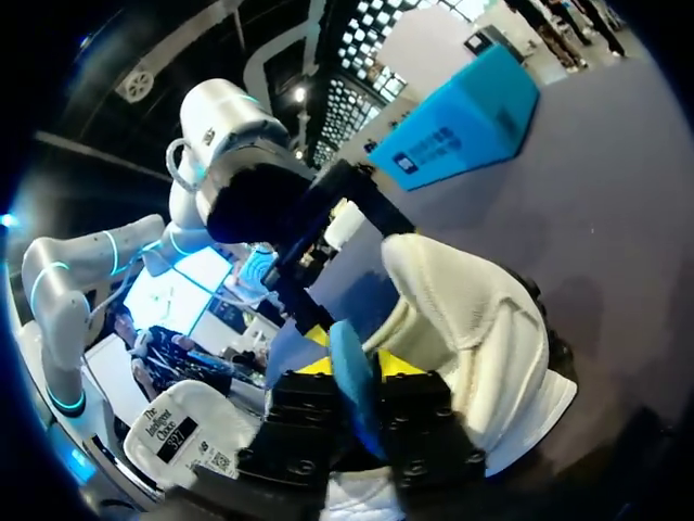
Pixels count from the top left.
Question: What's the camera depth reading for point (352, 103)? (Unit: meters)
Answer: Close to 5.93 meters.

Question: What's the camera depth reading for point (319, 78)? (Unit: meters)
Answer: Close to 5.36 meters.

Question: What's the camera depth reading for point (349, 175)? (Unit: meters)
Answer: Close to 0.15 meters.

